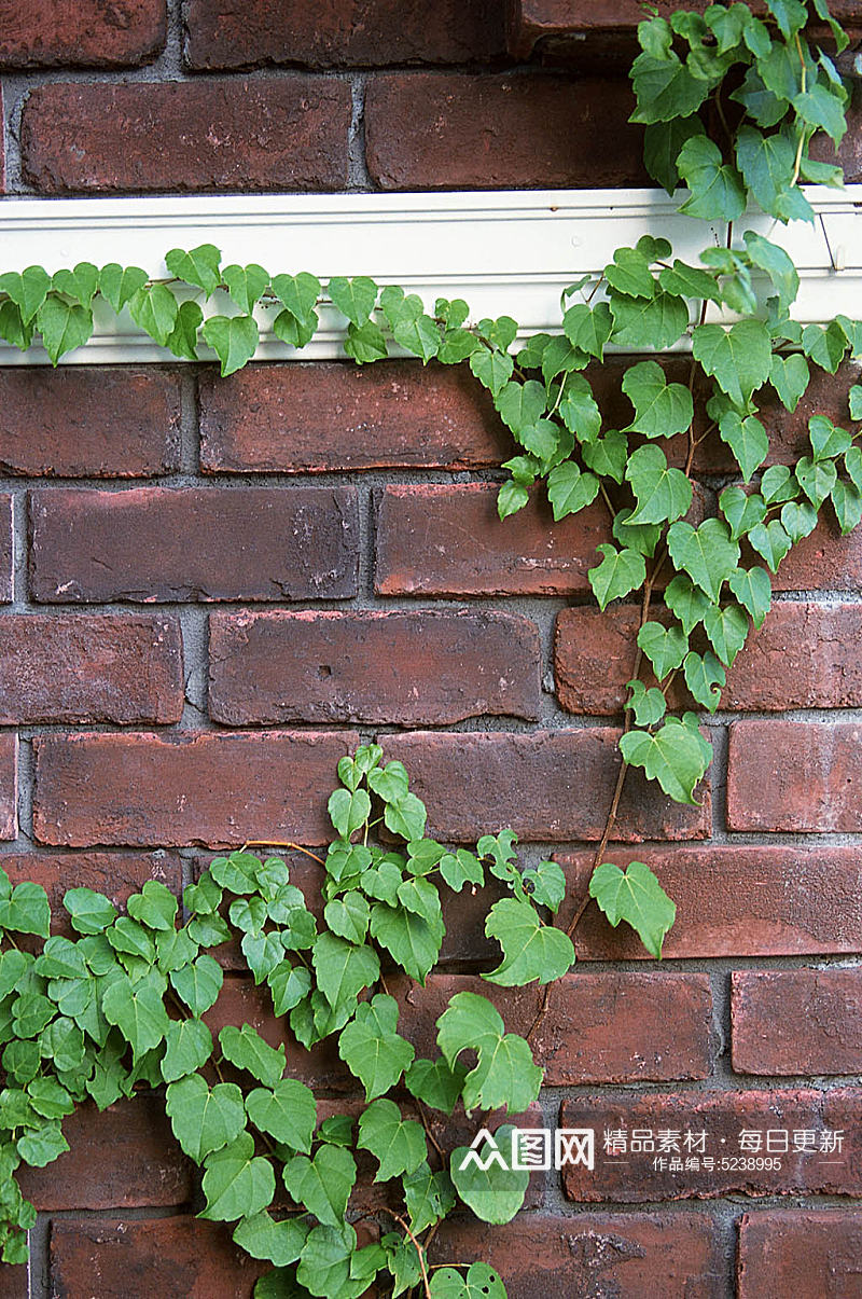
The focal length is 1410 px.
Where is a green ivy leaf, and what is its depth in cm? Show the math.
Location: (375, 1046)
Opposite edges: (374, 996), (377, 1095)
Apparent span = sqrt((377 - 374)**2 + (1095 - 996)**2) = 99 px
Real span ~ 6.0 cm
Depth = focal length * real span / apparent span = 1410 * 6.0 / 99 = 85.5 cm
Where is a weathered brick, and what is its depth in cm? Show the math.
Location: (188, 137)
Opposite edges: (21, 139), (348, 128)
Apparent span = sqrt((348 - 21)**2 + (139 - 128)**2) = 327 px
Real span ~ 20.2 cm
Depth = focal length * real span / apparent span = 1410 * 20.2 / 327 = 87.1 cm
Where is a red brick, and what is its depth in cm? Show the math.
Location: (373, 666)
Opposite edges: (211, 669), (539, 666)
Apparent span = sqrt((539 - 211)**2 + (669 - 666)**2) = 328 px
Real span ~ 20.7 cm
Depth = focal length * real span / apparent span = 1410 * 20.7 / 328 = 89.0 cm
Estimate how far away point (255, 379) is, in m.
0.882
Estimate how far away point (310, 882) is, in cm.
89.4
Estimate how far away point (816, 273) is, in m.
0.874
